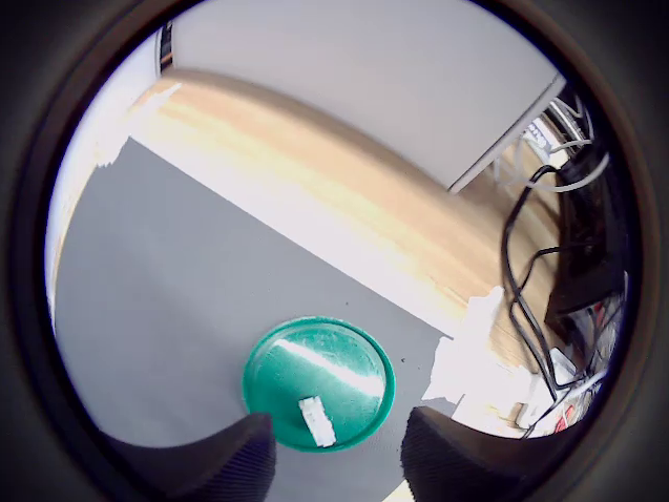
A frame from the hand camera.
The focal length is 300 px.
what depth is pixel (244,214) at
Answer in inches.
About 6.7 in.

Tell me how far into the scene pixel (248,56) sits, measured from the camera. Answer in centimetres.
About 16.6 cm.

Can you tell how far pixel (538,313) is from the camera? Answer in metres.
About 0.186 m.

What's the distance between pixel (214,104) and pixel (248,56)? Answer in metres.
About 0.053 m.

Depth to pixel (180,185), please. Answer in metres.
About 0.170 m.

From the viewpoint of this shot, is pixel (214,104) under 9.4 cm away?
Nope.

